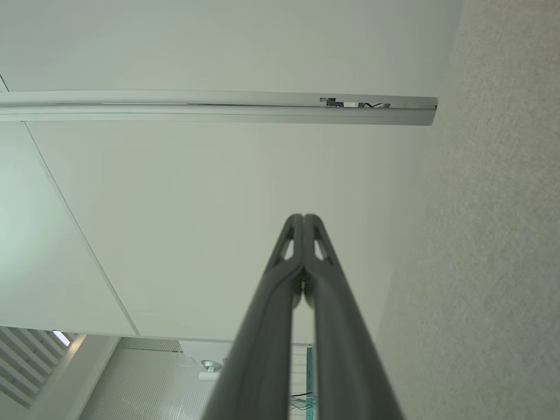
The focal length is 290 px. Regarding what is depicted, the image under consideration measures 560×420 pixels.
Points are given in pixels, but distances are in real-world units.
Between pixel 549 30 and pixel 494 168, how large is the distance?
9.7 centimetres

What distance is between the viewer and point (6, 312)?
4.141 feet

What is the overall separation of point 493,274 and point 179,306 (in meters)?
1.180

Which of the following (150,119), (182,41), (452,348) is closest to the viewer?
(452,348)

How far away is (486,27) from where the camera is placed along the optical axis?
0.734ft

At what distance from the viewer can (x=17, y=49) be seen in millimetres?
666

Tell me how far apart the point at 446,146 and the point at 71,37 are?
0.781 metres

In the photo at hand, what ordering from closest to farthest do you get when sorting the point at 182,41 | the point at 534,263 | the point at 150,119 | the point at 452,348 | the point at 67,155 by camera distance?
the point at 534,263, the point at 452,348, the point at 182,41, the point at 150,119, the point at 67,155

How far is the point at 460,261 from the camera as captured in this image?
261mm

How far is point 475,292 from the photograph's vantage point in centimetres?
23.4

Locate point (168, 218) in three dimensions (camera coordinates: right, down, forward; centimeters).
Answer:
(-33.9, 2.5, 91.0)

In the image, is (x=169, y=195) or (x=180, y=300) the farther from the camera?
(x=180, y=300)

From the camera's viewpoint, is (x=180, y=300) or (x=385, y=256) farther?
(x=180, y=300)

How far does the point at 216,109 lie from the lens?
692 millimetres

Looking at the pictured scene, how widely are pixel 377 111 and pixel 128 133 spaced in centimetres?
62.0

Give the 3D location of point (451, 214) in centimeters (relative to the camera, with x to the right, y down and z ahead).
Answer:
(17.8, 0.5, 28.2)

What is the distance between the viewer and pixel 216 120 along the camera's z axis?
0.705 meters

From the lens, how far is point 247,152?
2.440ft

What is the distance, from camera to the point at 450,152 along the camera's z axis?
29.0 cm

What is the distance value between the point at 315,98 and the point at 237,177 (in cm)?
29.5

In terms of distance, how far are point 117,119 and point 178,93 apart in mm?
181

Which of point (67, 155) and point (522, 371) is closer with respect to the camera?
point (522, 371)

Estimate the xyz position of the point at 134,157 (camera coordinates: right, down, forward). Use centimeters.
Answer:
(-38.8, -14.2, 79.7)
